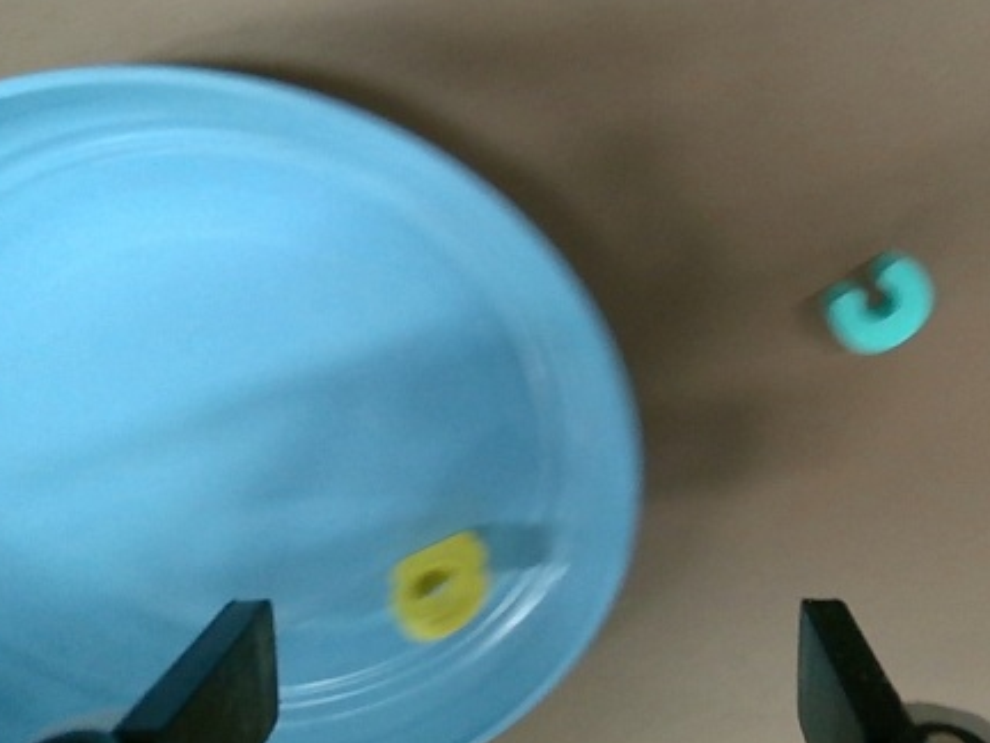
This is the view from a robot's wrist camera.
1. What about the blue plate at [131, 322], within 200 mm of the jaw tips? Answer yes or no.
Yes
